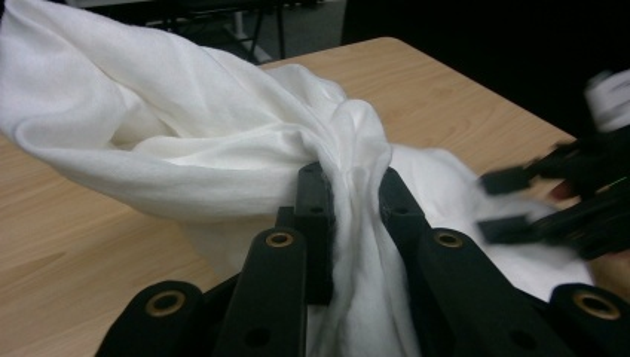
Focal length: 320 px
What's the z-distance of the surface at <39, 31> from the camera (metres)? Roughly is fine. 0.11 metres from the camera.
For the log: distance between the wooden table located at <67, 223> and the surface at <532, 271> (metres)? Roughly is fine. Estimated: 0.36 metres.
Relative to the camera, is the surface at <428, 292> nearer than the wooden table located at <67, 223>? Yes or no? Yes.
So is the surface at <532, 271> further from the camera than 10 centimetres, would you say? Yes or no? Yes.
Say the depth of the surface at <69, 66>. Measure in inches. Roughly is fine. It's roughly 5 inches from the lens.
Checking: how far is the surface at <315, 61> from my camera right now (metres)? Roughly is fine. Close to 0.51 metres.
